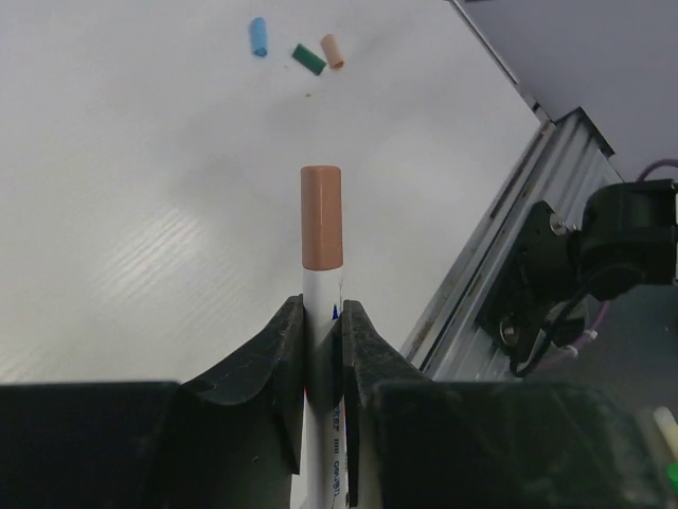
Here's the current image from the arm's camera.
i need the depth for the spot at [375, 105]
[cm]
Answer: Approximately 40.9 centimeters.
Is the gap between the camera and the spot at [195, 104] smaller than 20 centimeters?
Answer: no
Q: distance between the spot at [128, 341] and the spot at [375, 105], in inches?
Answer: About 12.0 inches.
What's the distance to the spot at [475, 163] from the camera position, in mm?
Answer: I'd say 467 millimeters.
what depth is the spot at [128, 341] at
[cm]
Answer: About 25.0 centimeters from the camera.
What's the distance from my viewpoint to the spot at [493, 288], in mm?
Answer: Approximately 421 millimeters.
